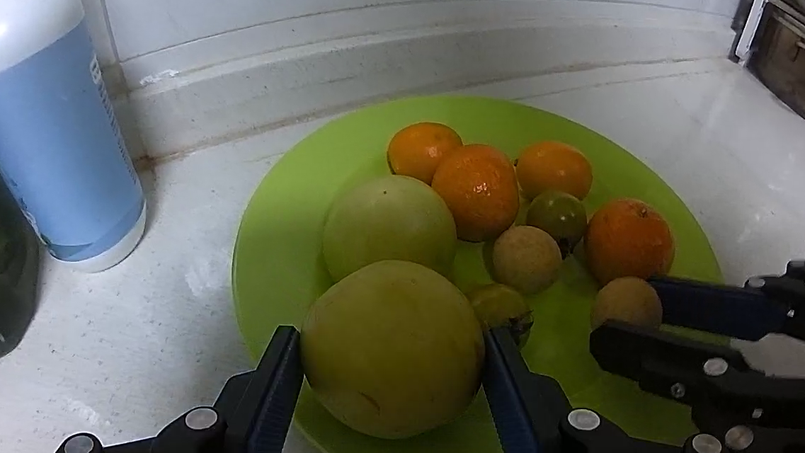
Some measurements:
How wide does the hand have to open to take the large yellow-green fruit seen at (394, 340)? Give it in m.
About 0.046 m

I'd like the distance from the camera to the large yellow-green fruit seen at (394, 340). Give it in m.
About 0.099 m

